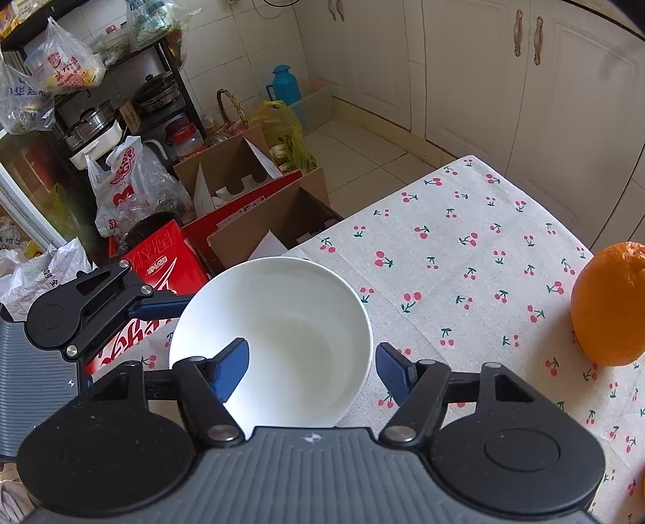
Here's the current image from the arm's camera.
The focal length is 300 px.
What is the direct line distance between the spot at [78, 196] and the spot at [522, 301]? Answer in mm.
roughly 1464mm

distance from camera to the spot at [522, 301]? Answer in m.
roughly 0.187m

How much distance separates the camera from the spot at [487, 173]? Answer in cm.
roughly 26.1cm

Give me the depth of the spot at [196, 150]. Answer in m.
roughly 1.150m

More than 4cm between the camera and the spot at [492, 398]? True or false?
true

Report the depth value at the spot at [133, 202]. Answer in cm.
roughly 92.2cm

